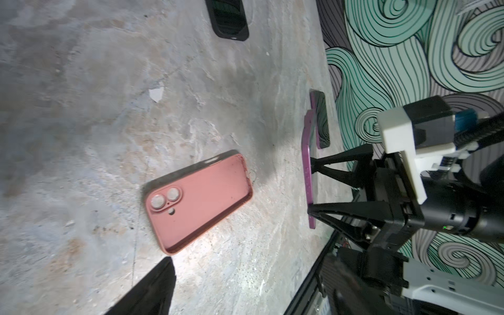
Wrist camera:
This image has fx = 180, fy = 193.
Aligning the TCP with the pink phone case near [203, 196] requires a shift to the left.
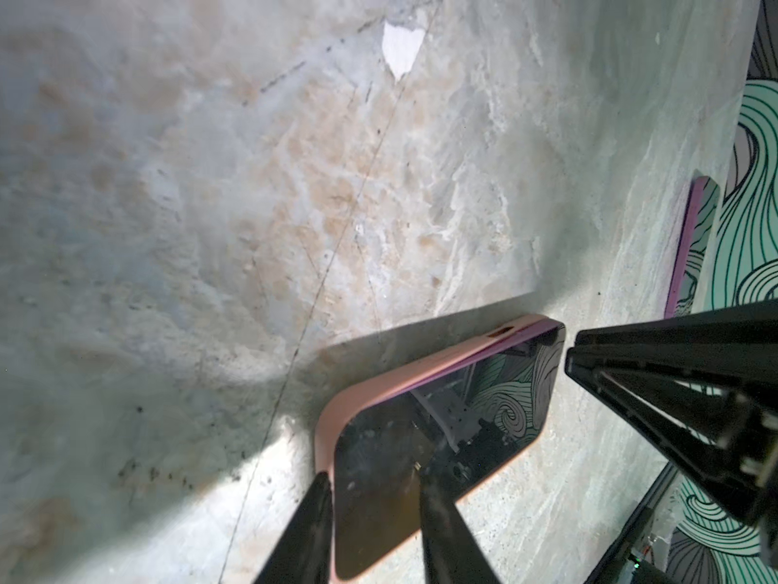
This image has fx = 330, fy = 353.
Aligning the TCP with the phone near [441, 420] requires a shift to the right.
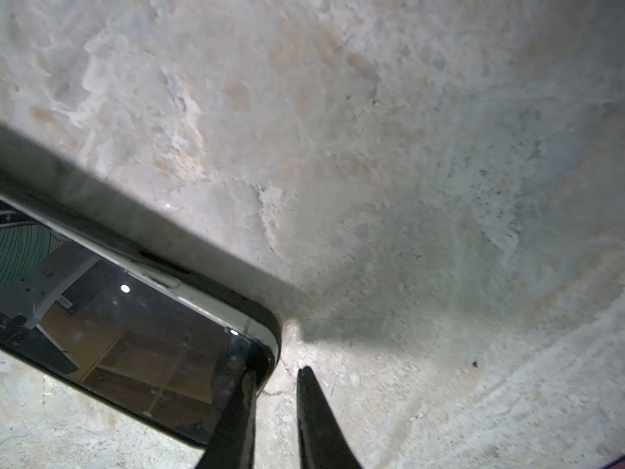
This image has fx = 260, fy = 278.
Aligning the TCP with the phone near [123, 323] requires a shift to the left.
